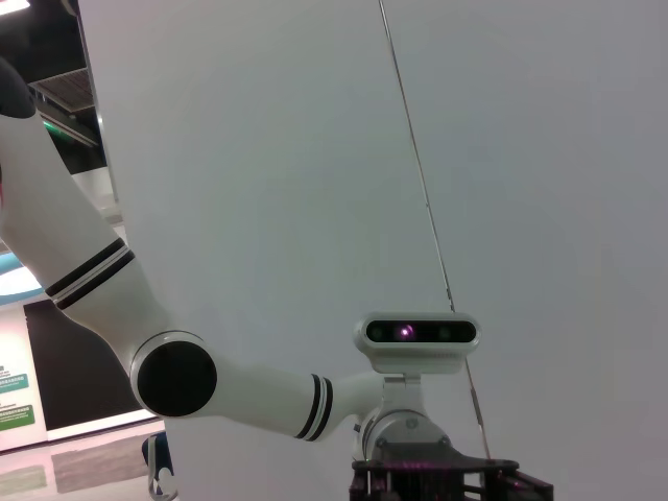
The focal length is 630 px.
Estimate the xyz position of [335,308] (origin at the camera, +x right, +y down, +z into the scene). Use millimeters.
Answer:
(-7, 75, 837)

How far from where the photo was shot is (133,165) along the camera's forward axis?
88.1 cm

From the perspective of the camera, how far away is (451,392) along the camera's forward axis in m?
0.817

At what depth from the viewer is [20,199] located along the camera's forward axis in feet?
1.517

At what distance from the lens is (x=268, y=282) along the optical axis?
84.8cm

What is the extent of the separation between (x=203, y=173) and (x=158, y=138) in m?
0.082

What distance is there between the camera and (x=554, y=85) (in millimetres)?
821

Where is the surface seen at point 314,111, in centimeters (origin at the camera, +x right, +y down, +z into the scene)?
(-3.6, -19.2, 86.0)

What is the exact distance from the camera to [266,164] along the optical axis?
0.863 meters

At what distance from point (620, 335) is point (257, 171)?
517 mm

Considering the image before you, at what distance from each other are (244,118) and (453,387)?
45.7 cm

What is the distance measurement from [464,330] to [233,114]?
19.92 inches

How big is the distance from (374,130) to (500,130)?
0.539ft

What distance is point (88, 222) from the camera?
49.2 centimetres

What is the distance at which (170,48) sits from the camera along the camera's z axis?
89.1 cm

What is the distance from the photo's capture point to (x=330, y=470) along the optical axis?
2.662 ft

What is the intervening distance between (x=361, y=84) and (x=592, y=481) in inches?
23.26

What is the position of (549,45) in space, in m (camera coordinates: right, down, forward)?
(0.269, -0.267, 0.823)
